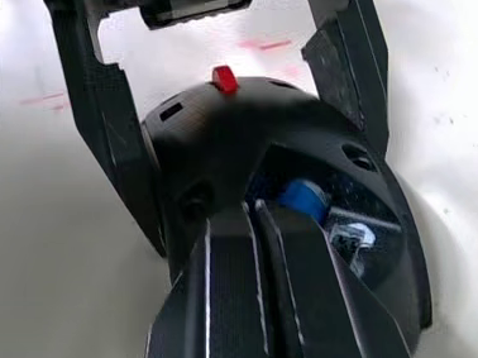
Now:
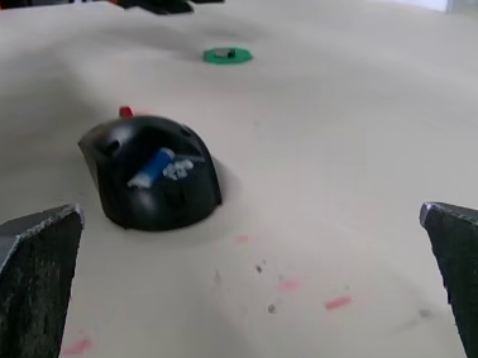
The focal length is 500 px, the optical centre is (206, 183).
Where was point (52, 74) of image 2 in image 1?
out of view
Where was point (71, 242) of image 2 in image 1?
on the gripper
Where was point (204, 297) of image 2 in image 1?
out of view
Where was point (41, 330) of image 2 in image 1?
on the gripper
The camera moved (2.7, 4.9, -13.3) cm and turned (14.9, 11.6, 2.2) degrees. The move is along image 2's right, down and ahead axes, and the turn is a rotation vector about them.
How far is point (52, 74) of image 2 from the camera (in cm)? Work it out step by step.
In image 1: out of view, so can't triangulate
Depth ≈ 43.6 cm
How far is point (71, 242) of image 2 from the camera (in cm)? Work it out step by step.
In image 1: it moves with the camera, so can't triangulate
Depth ≈ 9.7 cm
